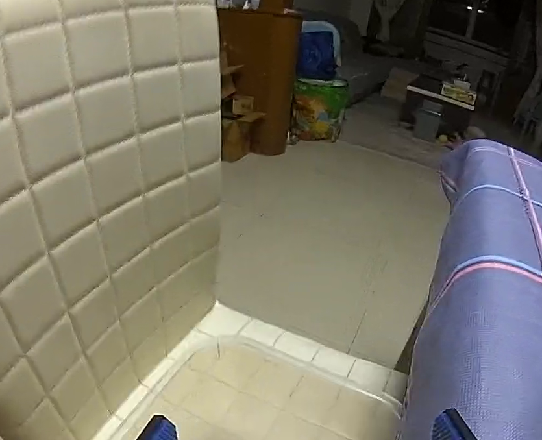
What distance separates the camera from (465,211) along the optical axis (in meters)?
0.375

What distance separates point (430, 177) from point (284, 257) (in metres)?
1.385

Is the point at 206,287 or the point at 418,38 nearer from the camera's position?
the point at 206,287

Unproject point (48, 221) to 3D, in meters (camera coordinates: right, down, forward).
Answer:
(-0.191, -0.008, 0.306)

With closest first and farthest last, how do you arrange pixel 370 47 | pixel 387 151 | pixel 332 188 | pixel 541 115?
pixel 332 188
pixel 387 151
pixel 541 115
pixel 370 47

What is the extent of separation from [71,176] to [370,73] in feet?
13.147

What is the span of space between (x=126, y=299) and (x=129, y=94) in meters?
0.224

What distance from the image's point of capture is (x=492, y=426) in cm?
14.5

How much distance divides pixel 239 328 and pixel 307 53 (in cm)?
237.8

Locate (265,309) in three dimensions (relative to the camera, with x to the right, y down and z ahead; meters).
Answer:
(-0.018, 0.294, 1.295)

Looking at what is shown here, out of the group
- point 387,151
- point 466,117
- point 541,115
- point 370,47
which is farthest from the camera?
point 370,47

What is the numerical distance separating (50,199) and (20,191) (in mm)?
33

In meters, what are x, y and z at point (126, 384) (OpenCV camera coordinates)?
(-0.193, 0.204, 0.463)

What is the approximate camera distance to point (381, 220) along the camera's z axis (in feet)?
6.131

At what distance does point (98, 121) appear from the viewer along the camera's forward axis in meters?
0.335

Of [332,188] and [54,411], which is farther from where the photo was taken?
[332,188]

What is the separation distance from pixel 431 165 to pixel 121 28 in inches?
104.23

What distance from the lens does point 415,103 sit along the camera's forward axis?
3141 millimetres

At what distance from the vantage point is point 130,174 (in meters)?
0.385

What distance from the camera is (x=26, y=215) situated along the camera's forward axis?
0.283 m

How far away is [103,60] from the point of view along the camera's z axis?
0.321 metres

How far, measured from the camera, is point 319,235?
169.7cm

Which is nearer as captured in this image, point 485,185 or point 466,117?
point 485,185
